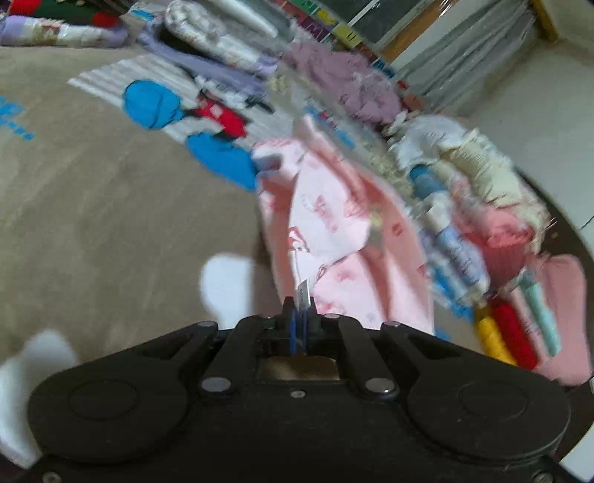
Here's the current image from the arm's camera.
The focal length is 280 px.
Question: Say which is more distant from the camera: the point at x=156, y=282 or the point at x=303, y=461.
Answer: the point at x=156, y=282

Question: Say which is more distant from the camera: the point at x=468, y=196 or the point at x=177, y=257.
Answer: the point at x=468, y=196

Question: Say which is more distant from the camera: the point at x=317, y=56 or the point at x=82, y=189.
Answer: the point at x=317, y=56

